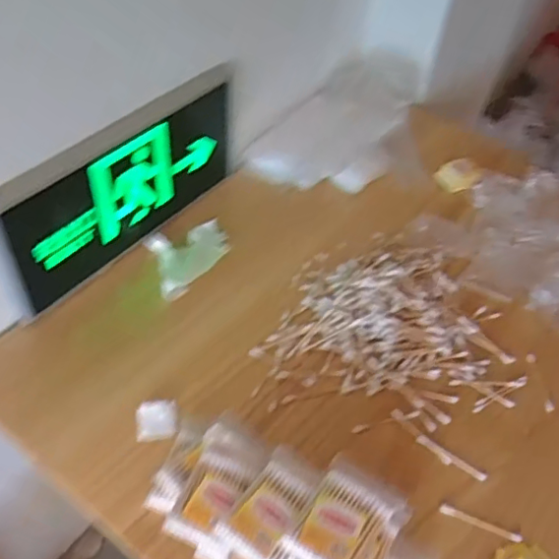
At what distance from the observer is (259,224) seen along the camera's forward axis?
789 mm

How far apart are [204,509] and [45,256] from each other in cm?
30.2

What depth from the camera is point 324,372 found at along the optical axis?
0.625 metres

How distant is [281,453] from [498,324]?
1.115ft

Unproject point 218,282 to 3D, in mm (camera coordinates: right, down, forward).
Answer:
(-76, 5, 752)

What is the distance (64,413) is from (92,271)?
0.169 metres

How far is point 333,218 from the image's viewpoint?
2.681ft

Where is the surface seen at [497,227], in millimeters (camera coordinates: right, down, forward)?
(294, -68, 809)

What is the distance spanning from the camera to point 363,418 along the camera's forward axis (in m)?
0.591

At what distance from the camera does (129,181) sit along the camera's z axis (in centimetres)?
66.4

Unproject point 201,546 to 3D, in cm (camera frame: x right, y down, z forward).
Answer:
(-6.2, 21.3, 46.0)

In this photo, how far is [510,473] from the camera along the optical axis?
0.574 metres

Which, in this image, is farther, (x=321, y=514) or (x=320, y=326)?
(x=320, y=326)

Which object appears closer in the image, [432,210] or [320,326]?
[320,326]

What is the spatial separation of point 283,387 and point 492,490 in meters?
0.226

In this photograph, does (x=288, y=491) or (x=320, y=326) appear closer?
(x=288, y=491)

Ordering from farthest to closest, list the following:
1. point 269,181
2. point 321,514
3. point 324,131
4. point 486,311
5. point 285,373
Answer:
point 324,131 → point 269,181 → point 486,311 → point 285,373 → point 321,514

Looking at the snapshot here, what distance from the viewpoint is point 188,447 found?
1.752 ft

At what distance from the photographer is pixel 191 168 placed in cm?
75.0

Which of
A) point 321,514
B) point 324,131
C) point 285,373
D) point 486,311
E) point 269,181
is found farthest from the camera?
point 324,131

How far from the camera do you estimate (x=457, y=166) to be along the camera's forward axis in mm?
901

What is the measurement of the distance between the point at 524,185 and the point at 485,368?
351 mm

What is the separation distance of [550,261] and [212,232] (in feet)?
1.412
